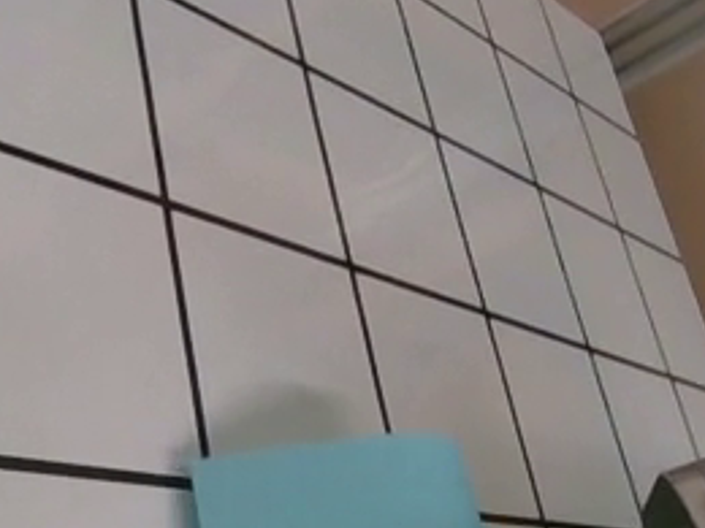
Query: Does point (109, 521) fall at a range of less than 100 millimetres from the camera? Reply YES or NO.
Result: NO
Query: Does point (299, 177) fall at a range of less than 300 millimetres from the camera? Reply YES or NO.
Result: NO
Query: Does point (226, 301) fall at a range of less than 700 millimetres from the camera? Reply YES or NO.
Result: YES
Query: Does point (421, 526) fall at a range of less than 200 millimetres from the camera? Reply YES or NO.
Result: NO
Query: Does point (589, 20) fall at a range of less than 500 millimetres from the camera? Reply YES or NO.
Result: NO
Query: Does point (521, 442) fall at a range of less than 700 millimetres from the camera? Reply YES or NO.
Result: YES
